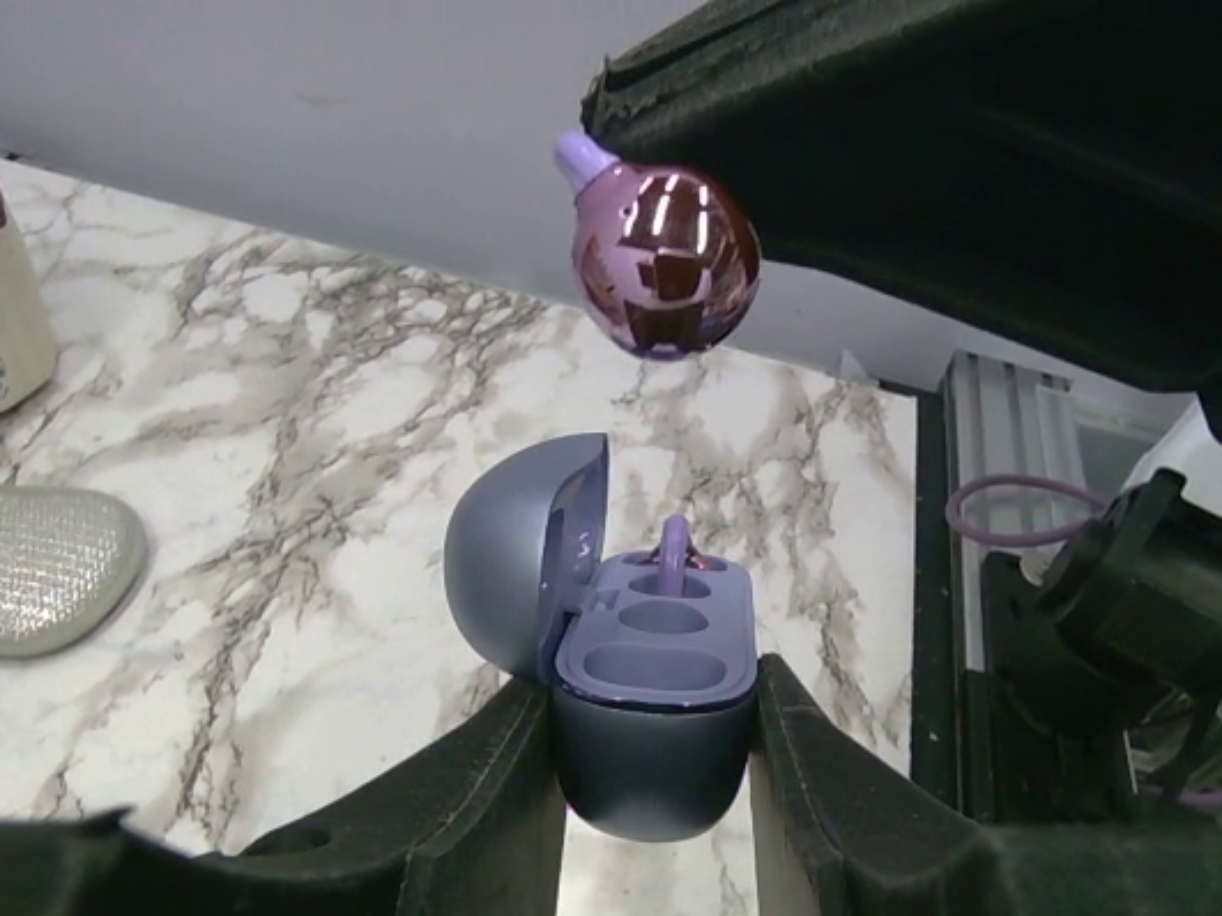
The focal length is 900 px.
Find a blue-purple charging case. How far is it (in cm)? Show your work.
Location: (650, 673)
Opposite edges: (512, 457), (731, 804)
Apparent size = √((731 − 512)² + (804 − 457)²) = 410 px
Actual size ≈ 5.4 cm
Distance = focal length × actual size / apparent size = 900 × 5.4 / 410 = 11.9 cm
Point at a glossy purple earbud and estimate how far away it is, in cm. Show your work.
Location: (663, 258)
Opposite edges: (574, 254), (749, 223)
Apparent size = √((749 − 574)² + (254 − 223)²) = 178 px
Actual size ≈ 1.7 cm
Distance = focal length × actual size / apparent size = 900 × 1.7 / 178 = 8.6 cm
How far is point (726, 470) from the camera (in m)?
0.553
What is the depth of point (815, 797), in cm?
8.7
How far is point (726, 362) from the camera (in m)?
0.626
